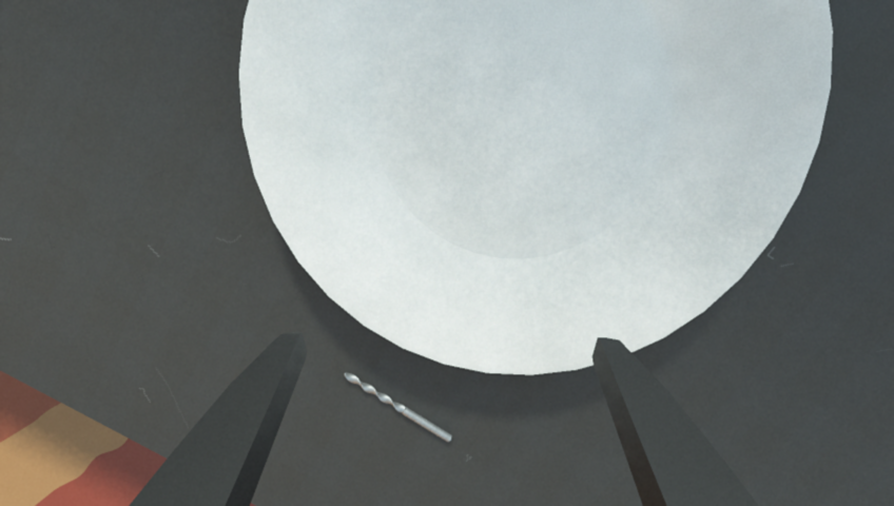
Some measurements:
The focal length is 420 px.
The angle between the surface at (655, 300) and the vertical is 63 degrees.
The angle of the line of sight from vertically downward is 12 degrees.
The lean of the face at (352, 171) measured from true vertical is 71 degrees.
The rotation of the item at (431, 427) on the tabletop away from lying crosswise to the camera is 34 degrees.
